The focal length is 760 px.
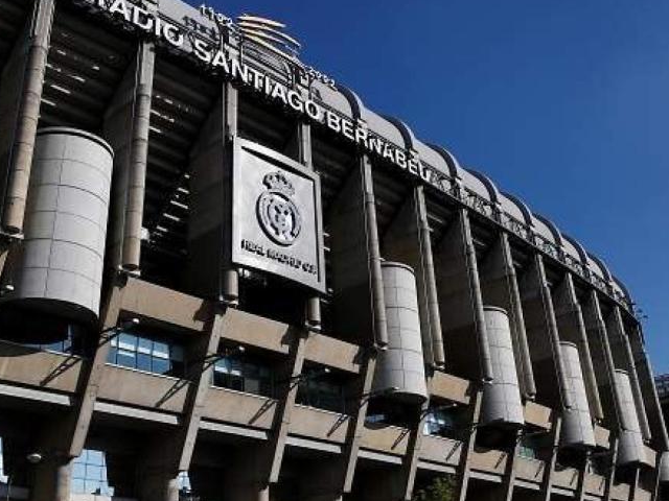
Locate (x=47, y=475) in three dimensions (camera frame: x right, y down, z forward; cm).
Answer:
(-1248, 981, 3239)

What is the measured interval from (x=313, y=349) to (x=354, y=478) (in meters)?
11.1

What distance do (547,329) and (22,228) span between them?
45.3m

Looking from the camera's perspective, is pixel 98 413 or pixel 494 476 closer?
pixel 98 413

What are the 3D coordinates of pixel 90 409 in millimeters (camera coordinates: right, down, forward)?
(-10771, 7038, 32967)

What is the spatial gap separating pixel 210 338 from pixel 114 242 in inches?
265

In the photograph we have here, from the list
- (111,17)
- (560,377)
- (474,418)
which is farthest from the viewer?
(560,377)

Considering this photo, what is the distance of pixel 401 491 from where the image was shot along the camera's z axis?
1816 inches

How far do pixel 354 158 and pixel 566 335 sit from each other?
30.1 metres

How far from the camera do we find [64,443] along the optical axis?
106 ft

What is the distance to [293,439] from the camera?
134 ft

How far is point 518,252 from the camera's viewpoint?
68.5 m

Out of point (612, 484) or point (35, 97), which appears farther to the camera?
point (612, 484)

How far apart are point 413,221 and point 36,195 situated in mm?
28988

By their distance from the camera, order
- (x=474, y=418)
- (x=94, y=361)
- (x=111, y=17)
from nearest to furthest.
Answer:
(x=94, y=361) → (x=111, y=17) → (x=474, y=418)

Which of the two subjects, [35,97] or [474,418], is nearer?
[35,97]

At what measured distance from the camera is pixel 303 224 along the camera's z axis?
144ft

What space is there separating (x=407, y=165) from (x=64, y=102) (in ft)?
79.6

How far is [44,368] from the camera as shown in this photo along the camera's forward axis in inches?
1265

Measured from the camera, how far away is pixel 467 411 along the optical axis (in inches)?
2037

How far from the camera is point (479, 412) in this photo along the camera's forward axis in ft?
170

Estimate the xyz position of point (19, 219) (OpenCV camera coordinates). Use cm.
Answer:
(-1328, -130, 3137)

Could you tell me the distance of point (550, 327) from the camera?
210 feet
